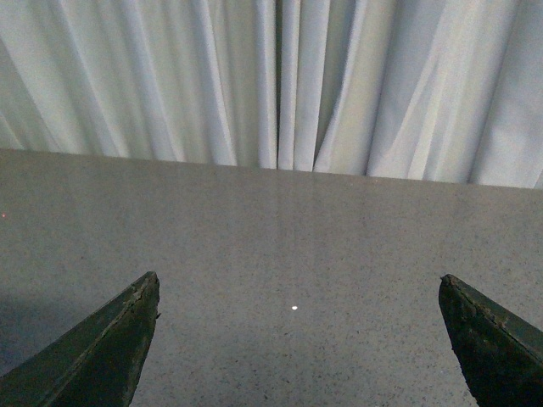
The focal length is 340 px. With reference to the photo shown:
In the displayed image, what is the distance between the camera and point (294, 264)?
44.7 cm

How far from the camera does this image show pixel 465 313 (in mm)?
86

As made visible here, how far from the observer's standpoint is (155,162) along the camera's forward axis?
2.422 ft

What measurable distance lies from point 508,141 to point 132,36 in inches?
26.68

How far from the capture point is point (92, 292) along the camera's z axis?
414 millimetres

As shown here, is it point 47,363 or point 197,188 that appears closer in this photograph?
point 47,363

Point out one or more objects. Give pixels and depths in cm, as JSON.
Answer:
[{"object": "white pleated curtain", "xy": [280, 75], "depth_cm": 58.3}]

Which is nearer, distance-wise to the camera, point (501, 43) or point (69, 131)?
point (501, 43)

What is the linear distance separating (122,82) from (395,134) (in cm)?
54.9

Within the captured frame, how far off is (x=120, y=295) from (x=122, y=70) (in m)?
0.714

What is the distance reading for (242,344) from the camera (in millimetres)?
346

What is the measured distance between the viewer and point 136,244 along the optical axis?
0.492 m

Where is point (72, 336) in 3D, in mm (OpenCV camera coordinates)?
(-42, 27, 71)

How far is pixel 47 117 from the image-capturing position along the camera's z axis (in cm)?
74.6

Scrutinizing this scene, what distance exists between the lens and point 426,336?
1.144ft

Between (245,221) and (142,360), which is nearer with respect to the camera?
(142,360)

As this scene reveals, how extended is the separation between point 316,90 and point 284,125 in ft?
0.295

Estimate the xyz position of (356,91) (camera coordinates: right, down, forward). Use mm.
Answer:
(144, -198, 571)
